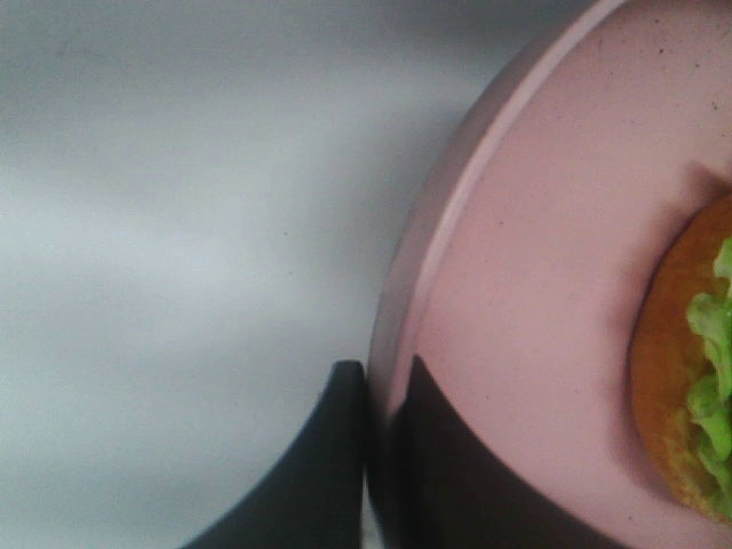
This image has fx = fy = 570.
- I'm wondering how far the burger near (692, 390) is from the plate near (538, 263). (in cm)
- 4.8 cm
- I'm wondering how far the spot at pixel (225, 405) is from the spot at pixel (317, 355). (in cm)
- 4.2 cm
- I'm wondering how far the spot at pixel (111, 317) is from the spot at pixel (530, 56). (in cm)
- 16.6 cm
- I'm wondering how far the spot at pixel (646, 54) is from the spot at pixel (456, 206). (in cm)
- 7.0 cm
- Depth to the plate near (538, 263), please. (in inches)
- 5.4 in
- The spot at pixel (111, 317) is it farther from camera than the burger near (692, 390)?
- Yes
